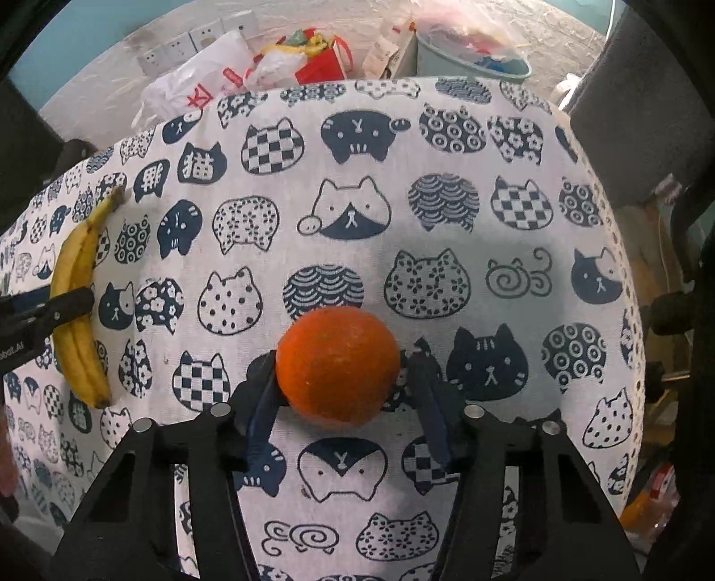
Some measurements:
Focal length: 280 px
the spot at x=411, y=246 distance from lens: 137 mm.
the spot at x=455, y=104 camera range: 134 mm.
measured depth of the spot at x=209, y=372: 131 mm.
the spot at x=487, y=88 observed depth: 136 mm.
